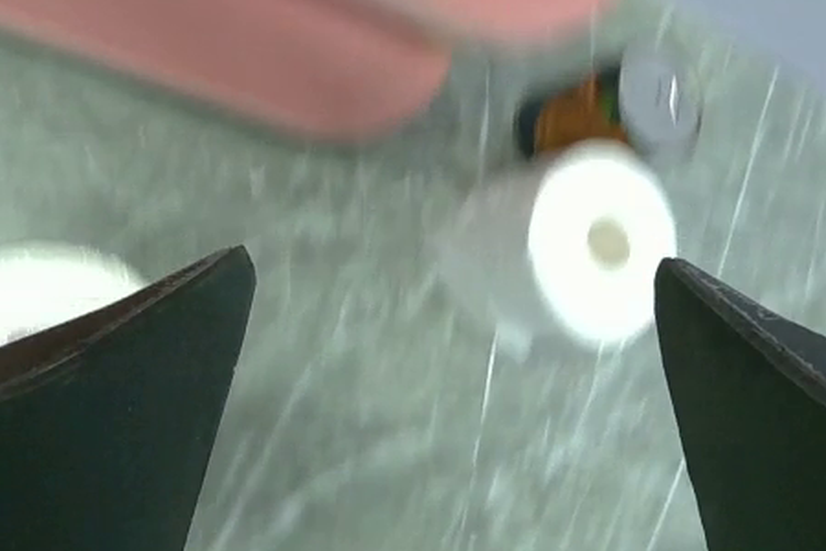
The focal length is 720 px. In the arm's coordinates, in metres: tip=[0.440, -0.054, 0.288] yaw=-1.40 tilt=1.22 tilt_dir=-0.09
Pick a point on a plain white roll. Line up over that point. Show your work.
Plain white roll: pixel (551, 252)
Where the gripper would land: (173, 327)
Gap right in the image: about 0.168 m
Gap up in the image: about 0.042 m
Image right, in the arm's axes = (cos(yaw), sin(yaw)) = (cos(-1.40), sin(-1.40)) = (0.170, -0.985)
Image up, in the arm's axes = (-sin(yaw), cos(yaw)) = (0.985, 0.170)
Move = gap right * image right + gap up * image up = 0.168 * (0.170, -0.985) + 0.042 * (0.985, 0.170) = (0.070, -0.158) m
New position = tip + move = (0.440, -0.054) + (0.070, -0.158) = (0.510, -0.212) m
Distance to move = sqrt(0.070^2 + (-0.158)^2) = 0.173 m
Lined up to begin with (within 0.02 m)? 0.173 >= 0.02, so no
